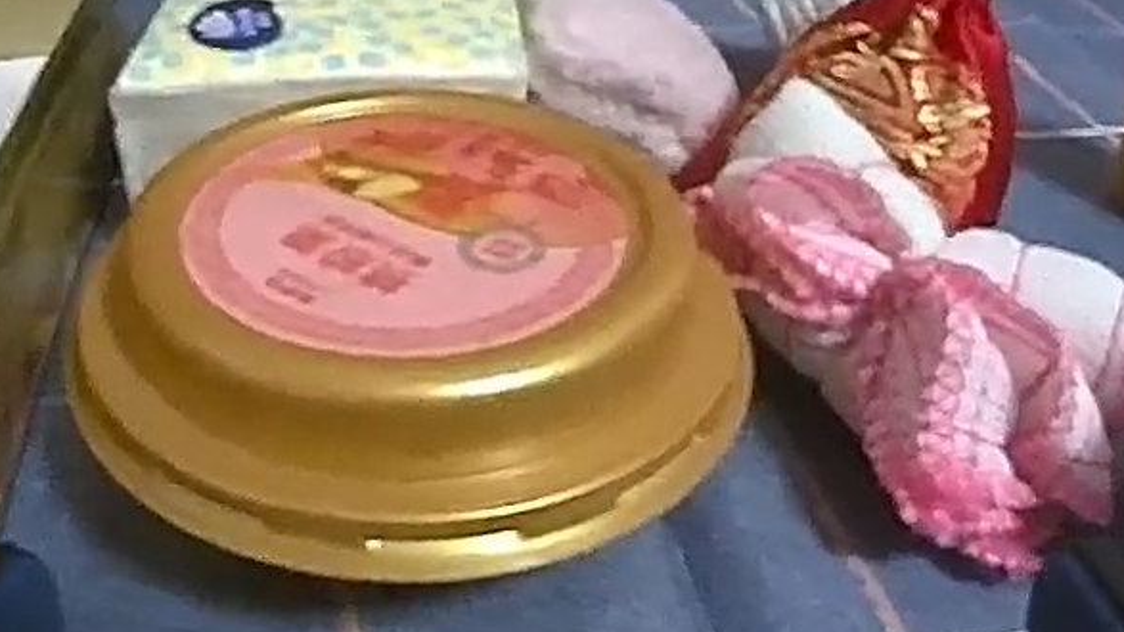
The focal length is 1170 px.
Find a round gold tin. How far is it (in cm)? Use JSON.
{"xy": [397, 339], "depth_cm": 16.6}
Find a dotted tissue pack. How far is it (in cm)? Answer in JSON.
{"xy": [311, 2], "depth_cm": 27.2}
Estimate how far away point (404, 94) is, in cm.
23.0
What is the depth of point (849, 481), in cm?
21.3
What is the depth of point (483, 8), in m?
0.274
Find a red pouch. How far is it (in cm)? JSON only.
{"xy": [918, 54], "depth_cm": 25.0}
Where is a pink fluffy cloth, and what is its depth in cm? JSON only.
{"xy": [621, 62], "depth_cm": 27.9}
